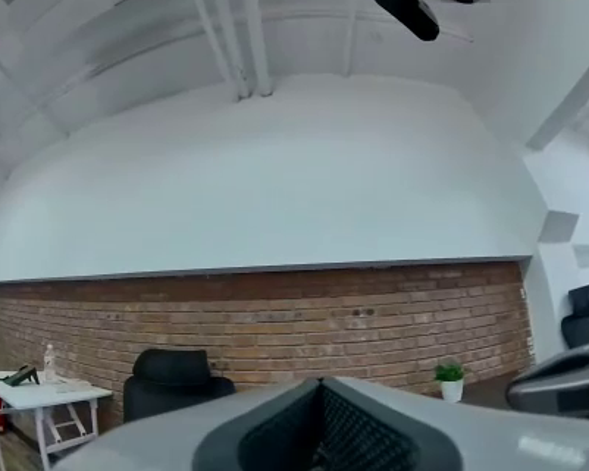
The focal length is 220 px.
Query: How far is the spot at pixel (426,250) away from the spot at pixel (398,71), in cm? Round it. Return JSON.
Result: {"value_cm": 162}
Query: Next, the distance between the spot at pixel (268,91) and the spot at pixel (191,147). Answer in cm. Round it. Return JSON.
Result: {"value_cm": 69}
Query: Please determine how far apart the spot at pixel (181,85) and the spot at pixel (431,298) are. Answer in cm. Round it. Return JSON.
Result: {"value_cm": 247}
Query: Check which of the spot at pixel (426,250) and the spot at pixel (398,71) is farther from the camera. Return JSON.
Result: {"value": "spot at pixel (398,71)"}
Query: is the camera less than 140 centimeters away from the spot at pixel (310,373)
Return JSON.
Result: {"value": true}
